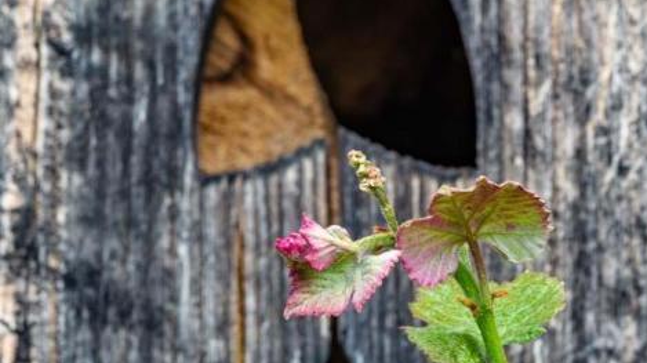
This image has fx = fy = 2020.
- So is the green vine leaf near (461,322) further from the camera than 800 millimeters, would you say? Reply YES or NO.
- NO.
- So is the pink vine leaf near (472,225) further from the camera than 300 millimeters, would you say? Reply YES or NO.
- YES.
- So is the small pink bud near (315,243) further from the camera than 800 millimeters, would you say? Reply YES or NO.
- NO.
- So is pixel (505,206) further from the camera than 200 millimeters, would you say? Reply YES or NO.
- YES.
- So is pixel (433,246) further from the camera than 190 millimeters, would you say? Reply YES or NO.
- YES.
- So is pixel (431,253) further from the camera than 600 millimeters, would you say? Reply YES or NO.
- NO.
